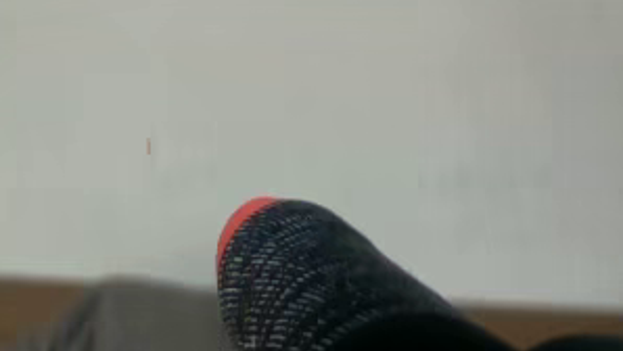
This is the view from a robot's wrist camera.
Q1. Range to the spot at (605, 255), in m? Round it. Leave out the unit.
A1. 0.63

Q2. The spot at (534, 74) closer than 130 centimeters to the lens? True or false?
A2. true

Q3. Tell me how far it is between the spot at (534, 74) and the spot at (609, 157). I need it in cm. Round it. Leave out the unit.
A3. 11

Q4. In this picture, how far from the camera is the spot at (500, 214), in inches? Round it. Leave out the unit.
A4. 24

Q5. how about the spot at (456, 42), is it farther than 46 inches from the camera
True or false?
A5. false

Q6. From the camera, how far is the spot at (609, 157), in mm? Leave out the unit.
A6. 572

